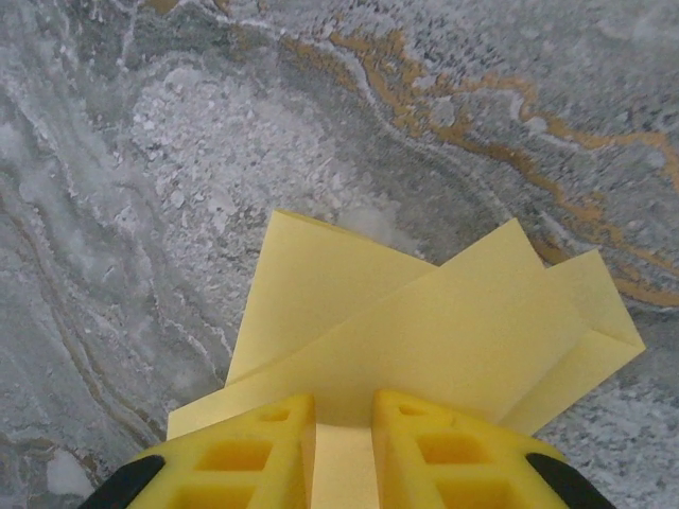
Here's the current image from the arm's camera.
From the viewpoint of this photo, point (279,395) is ten centimetres away.
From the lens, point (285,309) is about nine centimetres away.
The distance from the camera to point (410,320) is eight centimetres.
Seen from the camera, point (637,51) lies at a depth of seven centimetres.
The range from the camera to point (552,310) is seven centimetres.
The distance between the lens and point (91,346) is twelve centimetres.
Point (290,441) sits seven centimetres from the camera.
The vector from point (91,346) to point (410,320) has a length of ten centimetres.
